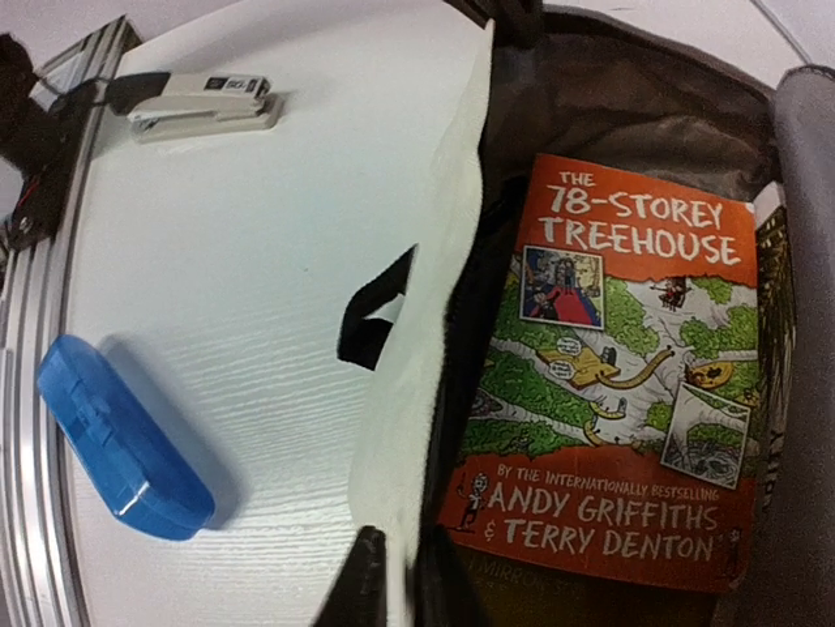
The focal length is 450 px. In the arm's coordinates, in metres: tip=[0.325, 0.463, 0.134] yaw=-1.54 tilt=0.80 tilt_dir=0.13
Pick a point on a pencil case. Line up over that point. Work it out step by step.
Pencil case: pixel (120, 438)
Spot straight below the gripper: (418, 539)
Gap right in the image: about -0.163 m
Gap up in the image: about 0.021 m
Image right, in the arm's axes = (cos(yaw), sin(yaw)) = (cos(-1.54), sin(-1.54)) = (0.031, -1.000)
Image up, in the arm's axes = (-sin(yaw), cos(yaw)) = (1.000, 0.031)
Move = gap right * image right + gap up * image up = -0.163 * (0.031, -1.000) + 0.021 * (1.000, 0.031) = (0.016, 0.164) m
Target = tip + move = (0.325, 0.463) + (0.016, 0.164) = (0.341, 0.627) m
Length of the move = sqrt(0.016^2 + 0.164^2) = 0.165 m
Lined up before the move (within 0.02 m)? 0.165 >= 0.02, so no
